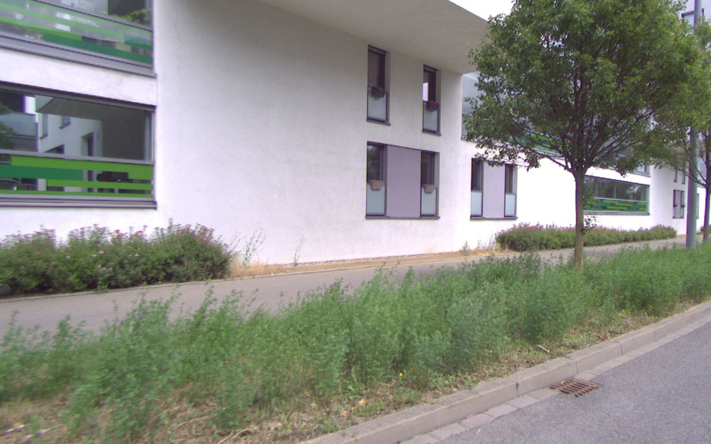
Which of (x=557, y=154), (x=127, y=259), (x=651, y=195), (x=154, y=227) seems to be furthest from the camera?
(x=651, y=195)

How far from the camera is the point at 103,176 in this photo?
1195 cm

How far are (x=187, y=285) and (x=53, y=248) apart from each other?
86.9 inches

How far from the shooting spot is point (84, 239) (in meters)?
8.21

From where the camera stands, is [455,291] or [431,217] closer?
[455,291]

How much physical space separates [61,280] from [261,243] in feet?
15.6

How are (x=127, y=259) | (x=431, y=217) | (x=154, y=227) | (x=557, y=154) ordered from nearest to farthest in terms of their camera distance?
(x=127, y=259) < (x=557, y=154) < (x=154, y=227) < (x=431, y=217)

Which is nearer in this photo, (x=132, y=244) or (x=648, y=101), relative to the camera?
(x=648, y=101)

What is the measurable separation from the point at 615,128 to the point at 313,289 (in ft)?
19.6

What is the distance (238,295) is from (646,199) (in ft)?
106

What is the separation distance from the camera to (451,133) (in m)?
16.9

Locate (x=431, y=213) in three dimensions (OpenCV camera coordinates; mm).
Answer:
(2671, -301, 16436)

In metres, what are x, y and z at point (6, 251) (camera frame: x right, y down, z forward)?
(-5.38, 0.43, 7.60)

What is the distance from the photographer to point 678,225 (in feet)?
121

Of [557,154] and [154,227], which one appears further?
[154,227]

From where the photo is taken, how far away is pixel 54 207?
29.7 feet

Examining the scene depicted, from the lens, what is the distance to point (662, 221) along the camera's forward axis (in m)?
34.3

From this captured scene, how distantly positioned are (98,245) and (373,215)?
8054mm

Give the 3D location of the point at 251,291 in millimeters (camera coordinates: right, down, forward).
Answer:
(-1887, 1207, 8700)

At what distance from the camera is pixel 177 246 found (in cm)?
906

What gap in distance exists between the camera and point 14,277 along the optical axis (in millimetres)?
7461

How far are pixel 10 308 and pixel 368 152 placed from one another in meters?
11.5

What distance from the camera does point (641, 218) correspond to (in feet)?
102
